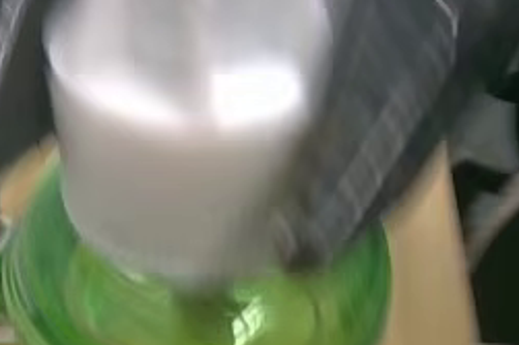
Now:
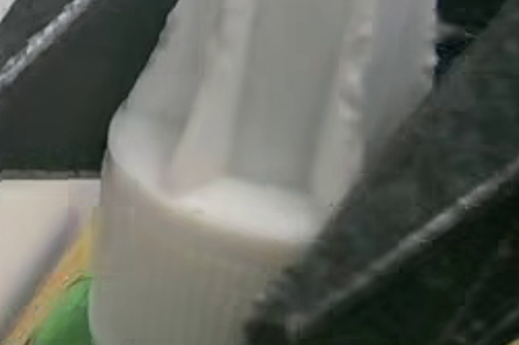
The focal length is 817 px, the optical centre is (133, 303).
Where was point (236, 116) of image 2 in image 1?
moved
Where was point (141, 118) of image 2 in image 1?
moved
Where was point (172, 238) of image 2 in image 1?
moved
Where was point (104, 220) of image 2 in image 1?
moved
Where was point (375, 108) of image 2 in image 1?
moved
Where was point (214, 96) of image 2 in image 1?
moved
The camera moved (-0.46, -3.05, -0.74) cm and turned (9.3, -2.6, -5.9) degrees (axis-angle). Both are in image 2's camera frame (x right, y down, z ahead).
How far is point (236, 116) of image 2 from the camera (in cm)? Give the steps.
Match in image 1: it moved, so can't triangulate
Depth by eye ≈ 5.5 cm
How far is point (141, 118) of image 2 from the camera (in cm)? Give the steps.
Match in image 1: it moved, so can't triangulate
Depth by eye ≈ 5.9 cm
